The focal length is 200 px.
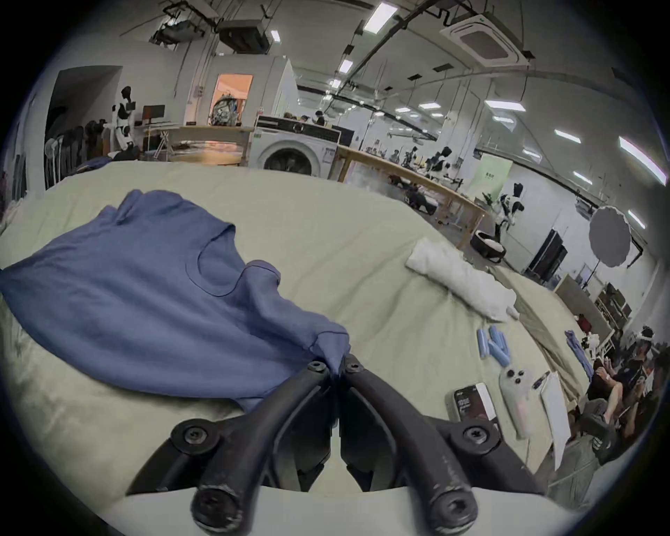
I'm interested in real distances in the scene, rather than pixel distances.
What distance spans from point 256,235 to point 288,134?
1134 mm

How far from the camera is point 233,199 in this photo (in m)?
0.448

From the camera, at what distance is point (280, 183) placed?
65.0 cm

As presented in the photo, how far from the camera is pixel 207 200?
0.407 metres

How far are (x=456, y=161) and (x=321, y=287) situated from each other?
7.118m

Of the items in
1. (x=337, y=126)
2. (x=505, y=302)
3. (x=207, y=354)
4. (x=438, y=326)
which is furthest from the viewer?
(x=337, y=126)

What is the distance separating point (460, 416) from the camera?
0.162 m

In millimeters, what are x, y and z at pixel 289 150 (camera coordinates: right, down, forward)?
(-315, -813, 1204)

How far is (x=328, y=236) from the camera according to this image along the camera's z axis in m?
0.423

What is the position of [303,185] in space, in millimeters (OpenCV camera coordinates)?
(-116, -304, 688)

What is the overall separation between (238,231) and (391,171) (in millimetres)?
1385

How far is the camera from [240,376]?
0.129 meters

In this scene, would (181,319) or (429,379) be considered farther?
(429,379)

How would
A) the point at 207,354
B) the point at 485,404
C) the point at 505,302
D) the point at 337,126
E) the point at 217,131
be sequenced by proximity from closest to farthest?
the point at 207,354 < the point at 485,404 < the point at 505,302 < the point at 217,131 < the point at 337,126

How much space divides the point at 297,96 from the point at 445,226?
679.3 cm

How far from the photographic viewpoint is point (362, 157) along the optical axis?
50.97 inches

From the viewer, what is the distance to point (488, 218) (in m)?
3.191

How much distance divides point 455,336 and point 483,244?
3591 mm

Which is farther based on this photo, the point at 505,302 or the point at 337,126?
the point at 337,126

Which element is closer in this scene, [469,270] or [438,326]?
[438,326]

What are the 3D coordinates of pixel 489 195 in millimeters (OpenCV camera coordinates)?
(2853, -1340, 2767)

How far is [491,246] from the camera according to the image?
278.4 centimetres

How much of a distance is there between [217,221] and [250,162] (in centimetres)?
115.7
